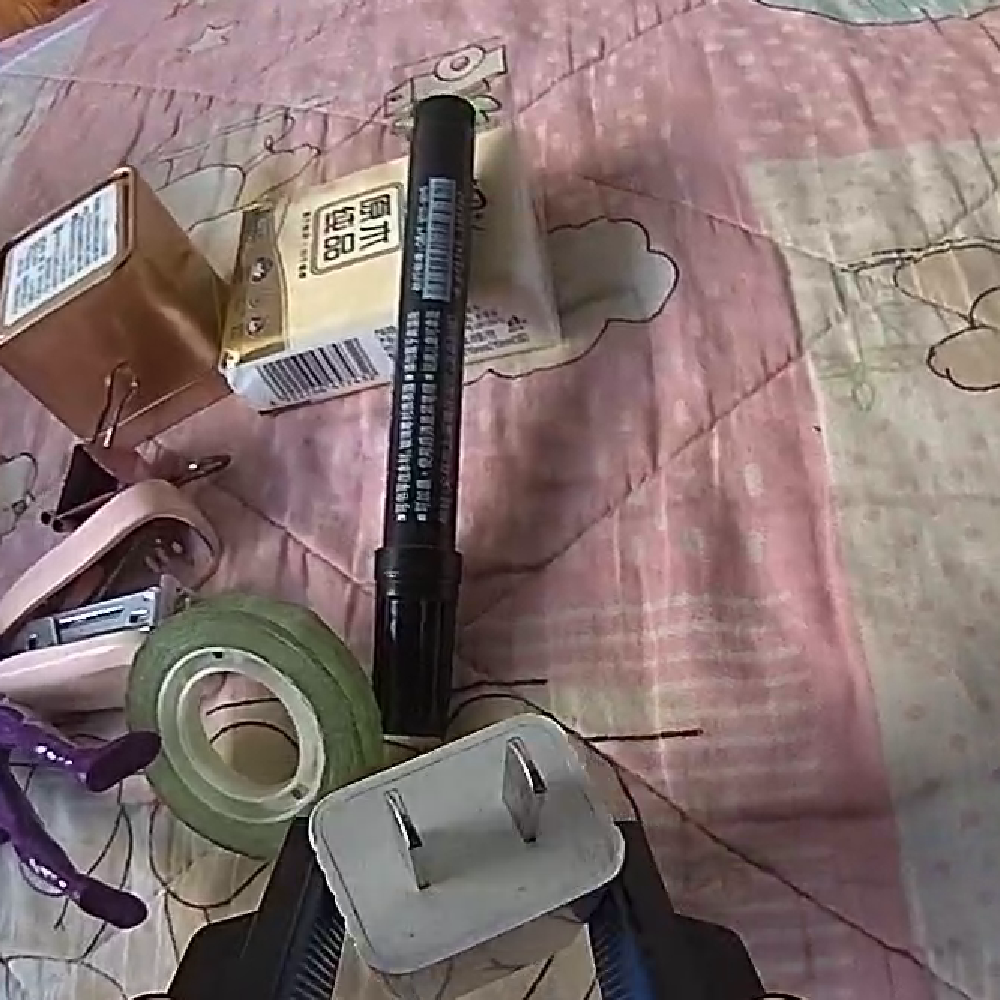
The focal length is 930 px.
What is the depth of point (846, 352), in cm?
17.1
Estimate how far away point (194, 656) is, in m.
0.16
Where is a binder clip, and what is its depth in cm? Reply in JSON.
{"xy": [105, 476], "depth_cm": 19.5}
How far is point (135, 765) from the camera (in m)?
0.16
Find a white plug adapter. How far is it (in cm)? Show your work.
Pixel: (466, 852)
Opposite edges: (344, 916), (598, 806)
Size in pixels = sqrt((598 - 344)^2 + (916 - 806)^2) = 277 px
Real size ≈ 3.2 cm
Distance = focal length * real size / size in pixels = 930 * 3.2 / 277 = 10.7 cm
